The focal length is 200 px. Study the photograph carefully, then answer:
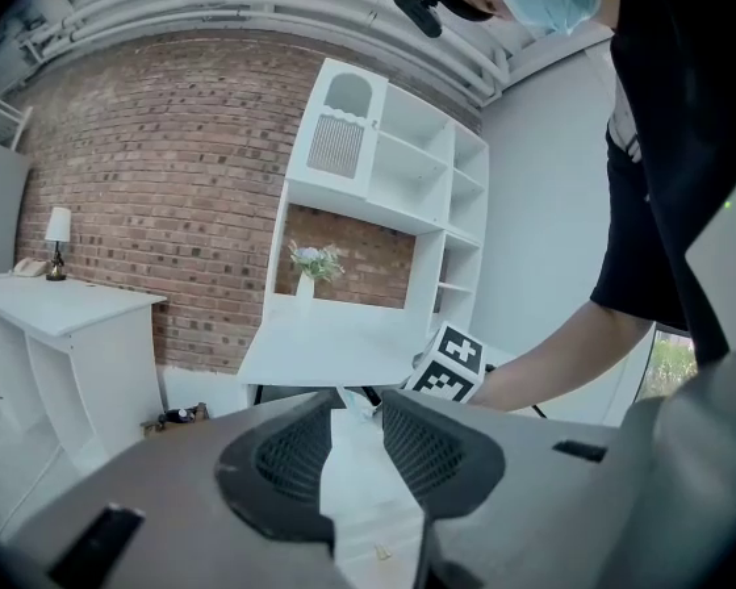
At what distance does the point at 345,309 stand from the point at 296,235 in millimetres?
442

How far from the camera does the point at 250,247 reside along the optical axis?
0.854m

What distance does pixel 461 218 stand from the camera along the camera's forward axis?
1116 mm

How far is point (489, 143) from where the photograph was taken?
1.279m

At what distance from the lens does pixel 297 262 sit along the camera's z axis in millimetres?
792

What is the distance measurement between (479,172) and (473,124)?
2.720 ft

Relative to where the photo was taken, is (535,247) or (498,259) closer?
(535,247)

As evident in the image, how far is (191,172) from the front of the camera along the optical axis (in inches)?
26.68

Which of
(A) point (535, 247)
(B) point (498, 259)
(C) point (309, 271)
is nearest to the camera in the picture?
(C) point (309, 271)

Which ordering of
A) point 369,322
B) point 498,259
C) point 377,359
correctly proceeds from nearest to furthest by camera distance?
point 377,359 → point 369,322 → point 498,259

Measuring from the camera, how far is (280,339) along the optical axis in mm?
534

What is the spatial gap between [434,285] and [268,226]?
2.767 feet

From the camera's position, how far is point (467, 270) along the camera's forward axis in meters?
1.062

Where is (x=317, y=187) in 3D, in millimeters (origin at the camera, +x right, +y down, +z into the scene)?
(-179, -386, 650)

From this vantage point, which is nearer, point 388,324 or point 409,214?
point 409,214

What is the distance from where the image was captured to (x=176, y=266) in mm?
721

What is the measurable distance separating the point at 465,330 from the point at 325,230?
3.024 ft

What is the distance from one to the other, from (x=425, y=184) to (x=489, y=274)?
767 millimetres

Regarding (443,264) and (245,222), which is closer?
(245,222)

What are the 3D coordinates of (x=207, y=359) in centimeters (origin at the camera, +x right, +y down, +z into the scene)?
(-83.1, 34.0, 82.6)

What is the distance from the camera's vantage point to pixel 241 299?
2.846 feet

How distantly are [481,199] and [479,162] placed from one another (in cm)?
27.1

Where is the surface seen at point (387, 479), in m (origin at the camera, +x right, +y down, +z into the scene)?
(0.044, 0.391, 0.330)
